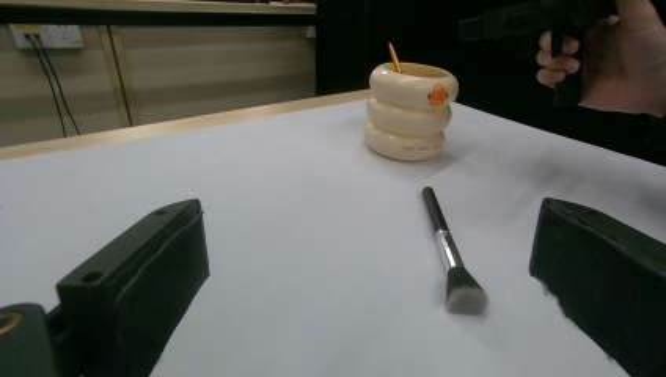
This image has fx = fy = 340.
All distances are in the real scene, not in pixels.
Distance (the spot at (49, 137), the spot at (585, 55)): 155.1 centimeters
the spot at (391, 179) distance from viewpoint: 36.2 centimeters
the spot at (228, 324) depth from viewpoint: 19.5 centimeters
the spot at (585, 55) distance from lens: 34.9 centimeters
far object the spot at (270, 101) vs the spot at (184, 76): the spot at (270, 101)
